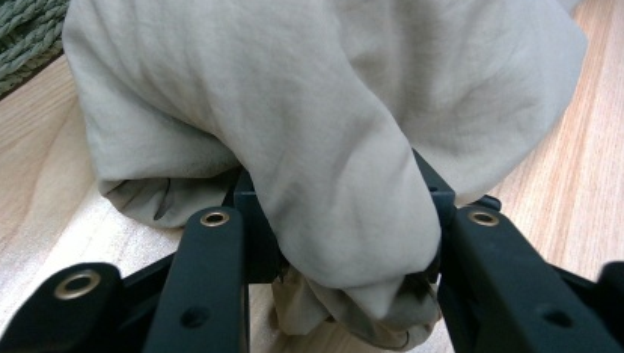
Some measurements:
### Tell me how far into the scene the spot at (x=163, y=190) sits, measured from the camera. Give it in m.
Approximately 0.09 m.

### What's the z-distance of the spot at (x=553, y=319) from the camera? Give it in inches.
Approximately 2 in.

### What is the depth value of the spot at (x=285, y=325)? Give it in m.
Approximately 0.08 m.

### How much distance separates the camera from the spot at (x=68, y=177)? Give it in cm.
Approximately 10 cm.

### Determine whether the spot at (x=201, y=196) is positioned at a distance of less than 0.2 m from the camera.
Yes.

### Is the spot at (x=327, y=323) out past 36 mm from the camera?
Yes.

